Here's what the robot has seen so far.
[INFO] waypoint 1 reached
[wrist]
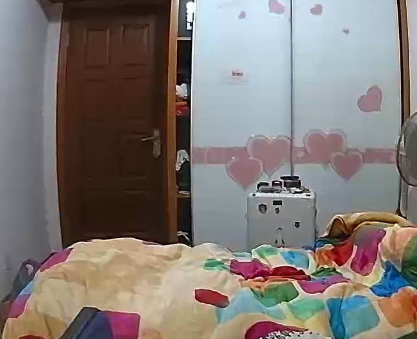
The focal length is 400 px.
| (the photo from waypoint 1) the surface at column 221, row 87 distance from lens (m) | 2.36 |
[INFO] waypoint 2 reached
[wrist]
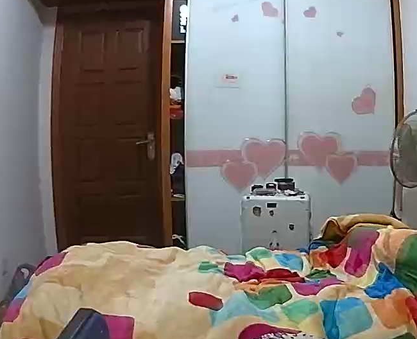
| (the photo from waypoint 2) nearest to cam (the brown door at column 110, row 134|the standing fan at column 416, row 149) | standing fan |
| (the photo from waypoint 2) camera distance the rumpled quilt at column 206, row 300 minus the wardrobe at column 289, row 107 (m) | -1.49 |
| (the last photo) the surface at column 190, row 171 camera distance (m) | 2.38 |
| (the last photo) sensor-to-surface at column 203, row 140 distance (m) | 2.38 |
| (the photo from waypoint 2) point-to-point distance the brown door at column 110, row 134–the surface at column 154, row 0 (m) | 1.07 |
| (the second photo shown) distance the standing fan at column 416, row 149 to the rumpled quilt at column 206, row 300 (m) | 1.55 |
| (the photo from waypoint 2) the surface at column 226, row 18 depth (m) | 2.35 |
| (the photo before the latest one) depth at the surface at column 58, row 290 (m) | 0.86 |
